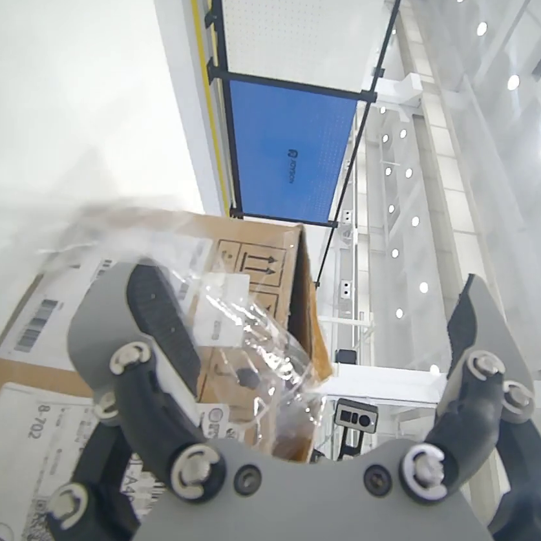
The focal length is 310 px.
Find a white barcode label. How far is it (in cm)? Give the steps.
Position in the image: (32, 330)
Opposite edges: (20, 351), (51, 299)
Size in pixels = √((51 − 20)² + (351 − 299)²) = 61 px
True size ≈ 3.2 cm
Depth = focal length × true size / size in pixels = 310 × 3.2 / 61 = 16.3 cm
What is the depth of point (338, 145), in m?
2.461
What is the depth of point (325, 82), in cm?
207.5
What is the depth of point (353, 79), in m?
2.046
